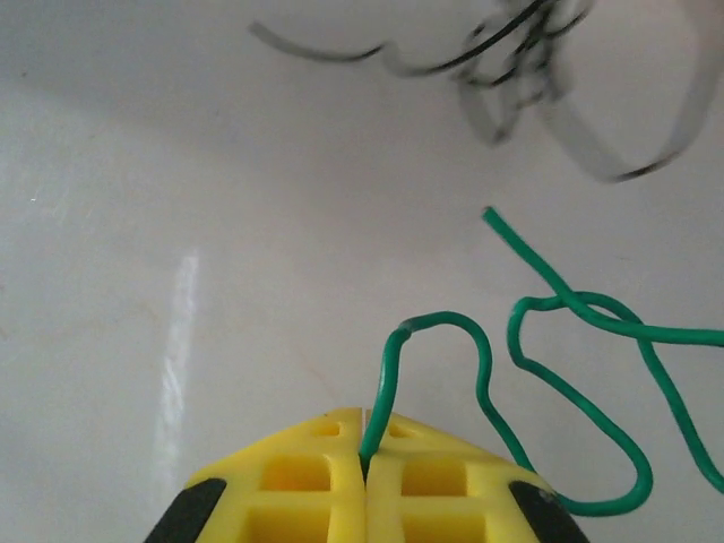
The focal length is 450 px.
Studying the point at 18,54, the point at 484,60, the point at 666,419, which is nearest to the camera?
the point at 666,419

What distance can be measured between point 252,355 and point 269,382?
1.1 centimetres

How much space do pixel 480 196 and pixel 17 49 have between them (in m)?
0.220

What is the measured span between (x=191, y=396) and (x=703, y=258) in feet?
0.576

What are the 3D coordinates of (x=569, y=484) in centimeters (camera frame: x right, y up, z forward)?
(6.1, -6.2, 12.9)

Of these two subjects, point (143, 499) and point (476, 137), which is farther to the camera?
point (476, 137)

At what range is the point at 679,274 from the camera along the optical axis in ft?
0.475

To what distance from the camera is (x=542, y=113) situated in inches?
6.61

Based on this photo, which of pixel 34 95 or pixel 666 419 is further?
pixel 34 95

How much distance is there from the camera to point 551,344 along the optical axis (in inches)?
5.59

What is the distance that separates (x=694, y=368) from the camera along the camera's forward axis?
0.136 meters

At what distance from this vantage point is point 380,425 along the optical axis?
75 mm

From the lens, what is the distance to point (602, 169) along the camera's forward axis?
0.521 feet

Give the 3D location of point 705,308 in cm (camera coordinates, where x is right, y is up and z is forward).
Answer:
(11.1, -1.2, 14.1)

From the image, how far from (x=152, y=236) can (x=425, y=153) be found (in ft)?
0.355

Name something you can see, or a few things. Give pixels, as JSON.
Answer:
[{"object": "green cable", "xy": [570, 393]}]

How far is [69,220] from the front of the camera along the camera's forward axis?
0.568ft

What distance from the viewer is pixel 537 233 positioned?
6.05 inches
